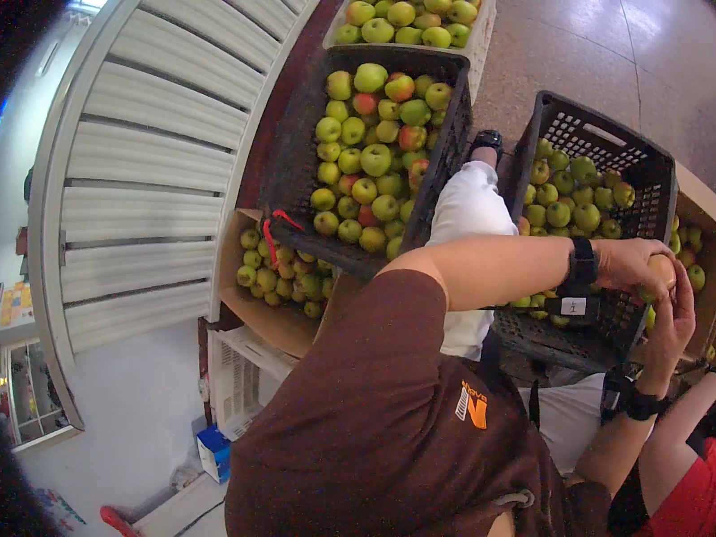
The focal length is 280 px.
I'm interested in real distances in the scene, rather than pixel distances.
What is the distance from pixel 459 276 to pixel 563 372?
370 mm

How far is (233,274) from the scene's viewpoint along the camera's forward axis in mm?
830

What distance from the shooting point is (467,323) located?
0.348 meters

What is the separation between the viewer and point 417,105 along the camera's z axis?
19.91 inches

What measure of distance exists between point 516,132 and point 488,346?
2.036ft

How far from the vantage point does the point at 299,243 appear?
0.775 metres

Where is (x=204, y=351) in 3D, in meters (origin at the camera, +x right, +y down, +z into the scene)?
(-0.595, 0.306, 0.899)

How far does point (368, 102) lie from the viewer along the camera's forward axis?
1.842 feet

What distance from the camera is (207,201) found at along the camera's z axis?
2.437ft

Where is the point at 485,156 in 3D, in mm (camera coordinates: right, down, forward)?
(319, -292, 611)

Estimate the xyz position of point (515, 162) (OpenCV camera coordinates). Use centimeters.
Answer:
(42.3, -29.6, 62.5)

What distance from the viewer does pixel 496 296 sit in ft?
0.816

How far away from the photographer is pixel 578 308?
0.748 feet

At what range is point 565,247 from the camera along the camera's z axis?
0.221 meters
